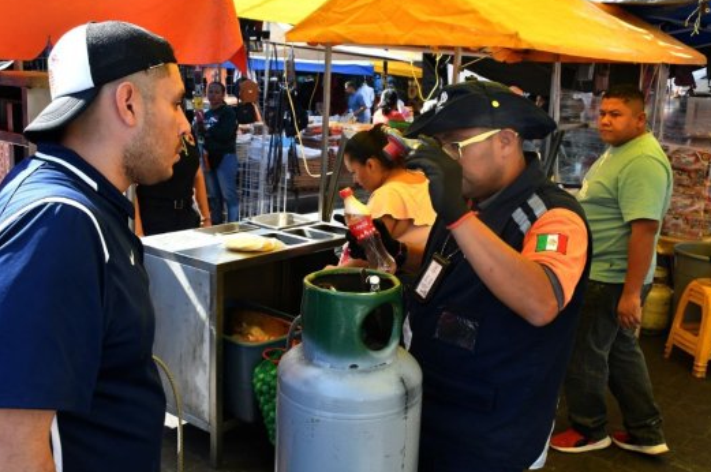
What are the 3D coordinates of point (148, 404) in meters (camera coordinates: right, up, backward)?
(-0.47, -0.38, -1.58)

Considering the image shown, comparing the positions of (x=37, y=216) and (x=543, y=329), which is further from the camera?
(x=543, y=329)

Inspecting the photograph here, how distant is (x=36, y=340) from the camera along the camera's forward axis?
1.24 meters

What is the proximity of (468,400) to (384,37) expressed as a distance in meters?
2.08

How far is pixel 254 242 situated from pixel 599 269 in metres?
2.01

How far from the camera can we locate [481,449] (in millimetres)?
2258

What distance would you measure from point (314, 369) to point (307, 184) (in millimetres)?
8475

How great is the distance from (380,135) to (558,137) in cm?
226

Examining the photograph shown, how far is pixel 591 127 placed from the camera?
6.79 meters

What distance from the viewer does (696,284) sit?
5.77 m

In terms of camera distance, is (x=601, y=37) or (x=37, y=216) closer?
(x=37, y=216)

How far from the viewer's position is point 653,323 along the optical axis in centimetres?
641

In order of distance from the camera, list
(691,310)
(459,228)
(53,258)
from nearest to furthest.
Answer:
1. (53,258)
2. (459,228)
3. (691,310)

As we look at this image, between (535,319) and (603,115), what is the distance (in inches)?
99.1

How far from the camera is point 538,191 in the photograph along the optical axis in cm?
226

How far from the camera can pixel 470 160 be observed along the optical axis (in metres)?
2.24

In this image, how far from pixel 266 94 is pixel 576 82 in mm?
3884

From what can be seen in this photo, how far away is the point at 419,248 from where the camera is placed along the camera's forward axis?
3.67 metres

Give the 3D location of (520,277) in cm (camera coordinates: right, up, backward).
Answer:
(47, -12, -200)

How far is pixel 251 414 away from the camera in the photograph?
390 cm

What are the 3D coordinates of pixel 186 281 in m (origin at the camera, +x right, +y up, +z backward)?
(-0.93, -0.25, -3.79)

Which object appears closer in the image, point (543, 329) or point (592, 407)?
point (543, 329)

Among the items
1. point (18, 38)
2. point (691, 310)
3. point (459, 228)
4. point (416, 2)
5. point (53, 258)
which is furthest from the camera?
point (691, 310)
